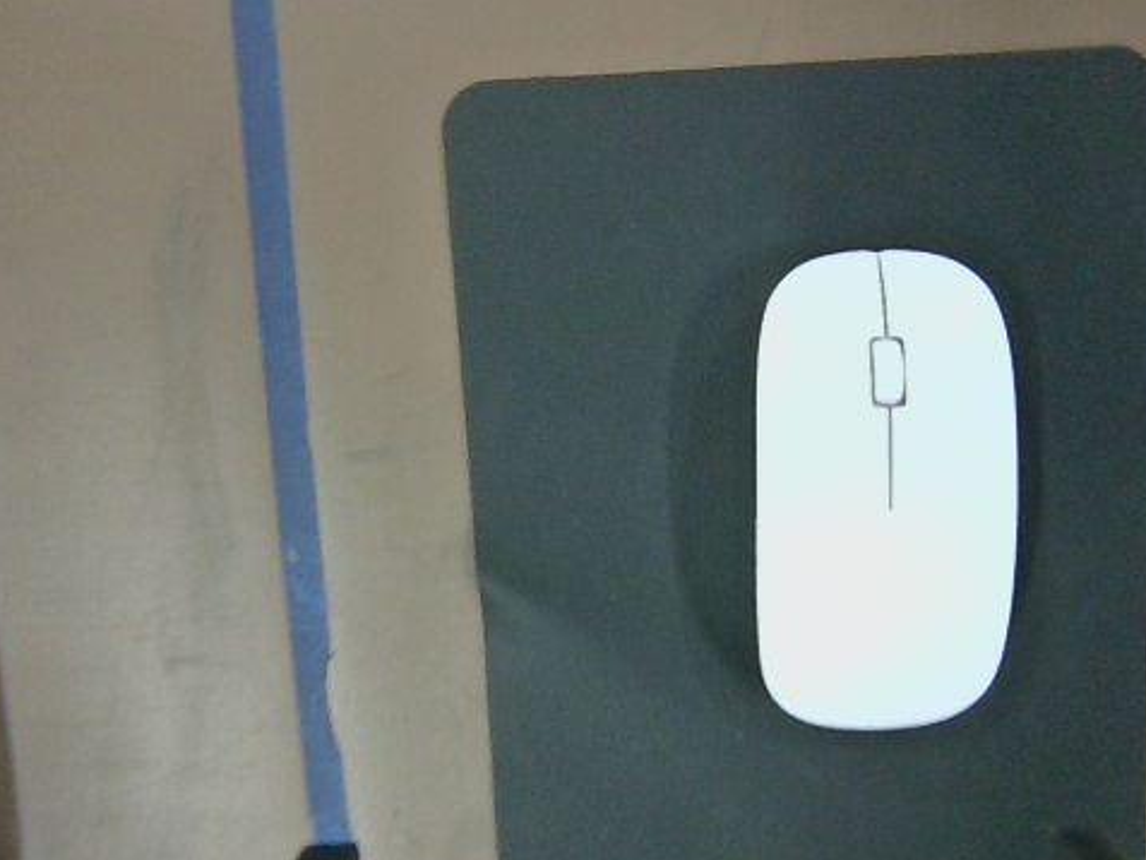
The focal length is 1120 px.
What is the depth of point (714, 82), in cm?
25.7
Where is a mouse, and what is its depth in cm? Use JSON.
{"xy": [887, 409], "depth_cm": 24.5}
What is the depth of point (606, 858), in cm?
28.6
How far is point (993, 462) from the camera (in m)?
0.247
